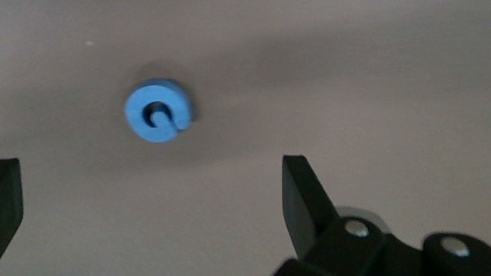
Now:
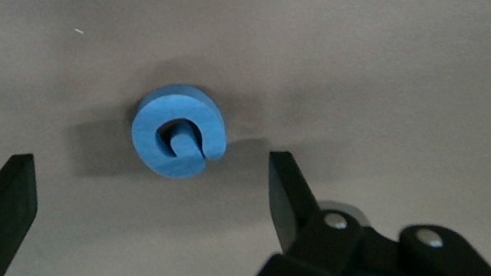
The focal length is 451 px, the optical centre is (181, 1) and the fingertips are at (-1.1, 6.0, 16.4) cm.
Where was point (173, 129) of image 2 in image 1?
[153, 109]
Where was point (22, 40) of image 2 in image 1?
[51, 43]
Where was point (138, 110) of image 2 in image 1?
[129, 95]
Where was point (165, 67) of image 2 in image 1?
[156, 61]
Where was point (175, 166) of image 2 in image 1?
[156, 133]
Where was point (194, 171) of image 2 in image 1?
[168, 135]
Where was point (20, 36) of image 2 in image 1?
[49, 43]
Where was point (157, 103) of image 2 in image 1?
[141, 91]
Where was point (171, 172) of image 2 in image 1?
[152, 136]
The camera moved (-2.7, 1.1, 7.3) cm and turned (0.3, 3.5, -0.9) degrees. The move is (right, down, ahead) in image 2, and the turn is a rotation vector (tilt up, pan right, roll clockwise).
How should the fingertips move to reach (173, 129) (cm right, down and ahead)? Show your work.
In image 1: (153, 109)
Lens distortion: small
Without the rotation = (153, 109) rotated by (-0.3, -3.5, 0.9) degrees = (123, 111)
Parallax in x = 123 - 173 = -50 px
Pixels from centre = 123 - 181 = -58 px
Depth = (focal length · move right - pixels from centre · move ahead) / parallax = (451 · (-2.7) - (-58) · 7.3) / (-50) = (-1217.7 - (-423.4)) / (-50) = -794.3 / (-50) = 15.9 cm
Right of the camera = (x - centre x) · depth / focal length = (173 - 181) · 15.9 / 451 = -0.3 cm
Down from the camera = (y - centre y) · depth / focal length = (129 - 1) · 15.9 / 451 = 4.5 cm
From the fingertips = (right, down, depth) - fingertips = (-0.3, 4.5, 15.9) - (-1.1, 6.0, 16.4) = (0.8, -1.5, -0.5) cm
Between the fingers? maybe
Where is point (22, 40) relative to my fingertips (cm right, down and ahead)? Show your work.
In image 1: (51, 43)
Lens distortion: small
Without the rotation = (51, 43) rotated by (-0.3, -3.5, 0.9) degrees = (20, 44)
Parallax in y = 44 - 40 = 4 px, too small to triangulate
Depth ≈ 15.7 cm
Right of the camera = (x - centre x) · depth / focal length = (22 - 181) · 15.7 / 451 = -5.5 cm
Down from the camera = (y - centre y) · depth / focal length = (40 - 1) · 15.7 / 451 = 1.4 cm
From the fingertips = (right, down, depth) - fingertips = (-5.5, 1.4, 15.7) - (-1.1, 6.0, 16.4) = (-4.4, -4.6, -0.7) cm
Between the fingers? no
